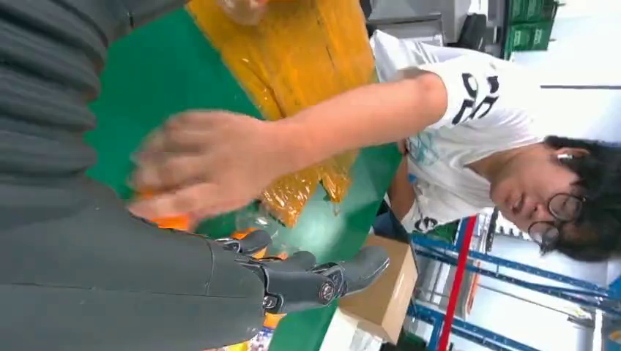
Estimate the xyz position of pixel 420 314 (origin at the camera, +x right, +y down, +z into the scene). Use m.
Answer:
(0.794, 0.989, 2.283)

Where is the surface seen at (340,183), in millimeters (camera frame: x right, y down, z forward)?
(60, 12, 643)

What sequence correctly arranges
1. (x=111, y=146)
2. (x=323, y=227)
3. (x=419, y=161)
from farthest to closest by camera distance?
1. (x=419, y=161)
2. (x=323, y=227)
3. (x=111, y=146)

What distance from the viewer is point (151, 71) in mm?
301

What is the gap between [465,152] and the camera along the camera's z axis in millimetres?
745

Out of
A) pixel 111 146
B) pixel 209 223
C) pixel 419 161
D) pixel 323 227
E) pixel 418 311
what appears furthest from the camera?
pixel 418 311

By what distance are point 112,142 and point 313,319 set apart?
537 millimetres

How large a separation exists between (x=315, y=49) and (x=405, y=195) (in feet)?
1.764

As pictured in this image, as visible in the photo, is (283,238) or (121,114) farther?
(283,238)

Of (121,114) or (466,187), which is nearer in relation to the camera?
(121,114)

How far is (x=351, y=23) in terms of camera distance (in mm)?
586

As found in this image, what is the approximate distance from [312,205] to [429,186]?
0.442 m

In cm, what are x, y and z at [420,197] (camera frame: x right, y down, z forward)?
(30.9, 5.4, 89.2)

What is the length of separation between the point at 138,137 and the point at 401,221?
75.4 centimetres

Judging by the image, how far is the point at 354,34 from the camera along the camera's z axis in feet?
1.971

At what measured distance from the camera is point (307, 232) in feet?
1.929

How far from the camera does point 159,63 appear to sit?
0.307m

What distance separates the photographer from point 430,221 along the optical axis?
35.59 inches

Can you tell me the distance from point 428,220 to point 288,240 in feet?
1.711

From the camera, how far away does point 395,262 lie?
2.508 feet

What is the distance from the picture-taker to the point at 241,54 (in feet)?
1.273

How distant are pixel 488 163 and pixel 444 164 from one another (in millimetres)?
107

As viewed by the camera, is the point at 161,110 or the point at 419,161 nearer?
the point at 161,110
